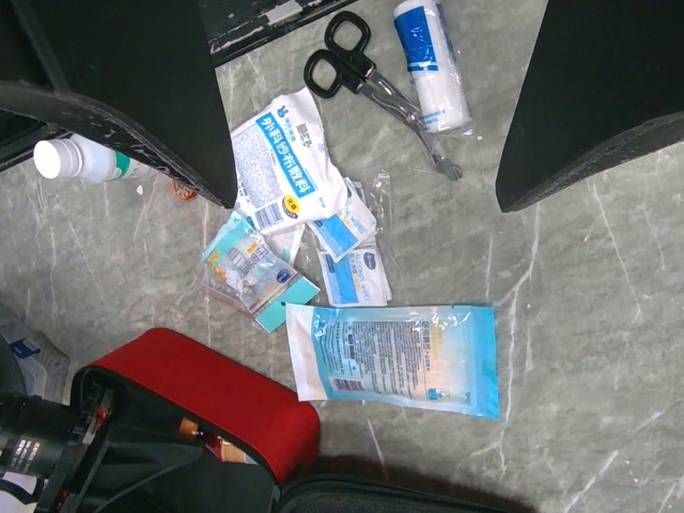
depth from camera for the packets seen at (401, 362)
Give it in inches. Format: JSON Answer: {"result_in": 14.6}
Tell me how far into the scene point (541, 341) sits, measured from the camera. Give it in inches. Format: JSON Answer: {"result_in": 13.2}
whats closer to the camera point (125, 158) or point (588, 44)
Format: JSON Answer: {"result": "point (588, 44)"}
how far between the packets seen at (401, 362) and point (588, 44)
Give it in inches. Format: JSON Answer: {"result_in": 12.1}
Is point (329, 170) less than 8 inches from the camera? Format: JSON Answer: {"result": false}
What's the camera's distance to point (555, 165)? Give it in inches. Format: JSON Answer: {"result_in": 4.2}
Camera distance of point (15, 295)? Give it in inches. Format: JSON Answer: {"result_in": 23.0}
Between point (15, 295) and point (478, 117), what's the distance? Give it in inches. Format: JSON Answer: {"result_in": 23.2}
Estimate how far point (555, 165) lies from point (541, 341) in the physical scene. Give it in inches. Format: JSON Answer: {"result_in": 10.3}
